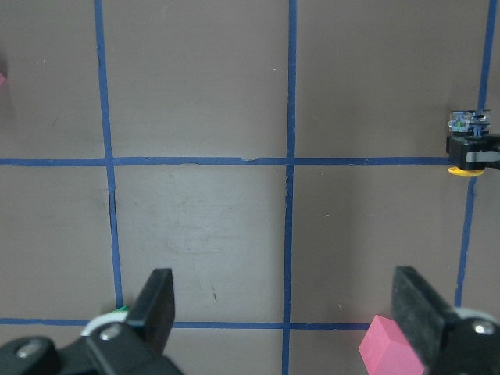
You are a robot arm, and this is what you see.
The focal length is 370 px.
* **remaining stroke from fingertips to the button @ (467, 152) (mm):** 278
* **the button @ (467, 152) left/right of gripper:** right
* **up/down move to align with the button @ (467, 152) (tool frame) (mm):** up: 22
